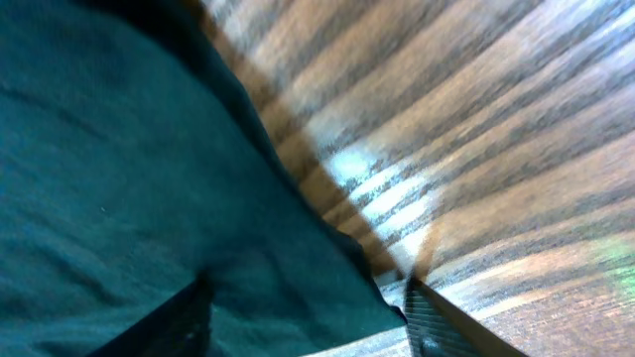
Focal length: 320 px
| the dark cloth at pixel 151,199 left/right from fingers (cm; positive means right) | -4 |
